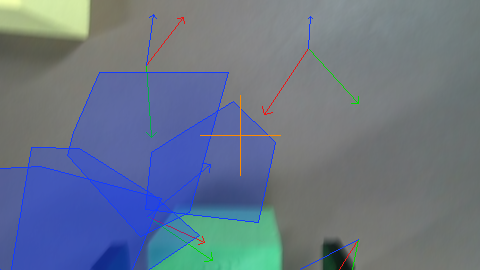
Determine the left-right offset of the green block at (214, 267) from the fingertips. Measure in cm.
The lateral move that lines the hand up with the green block at (214, 267) is 0.4cm left.
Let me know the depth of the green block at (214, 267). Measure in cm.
The distance between the lens and the green block at (214, 267) is 15.1cm.
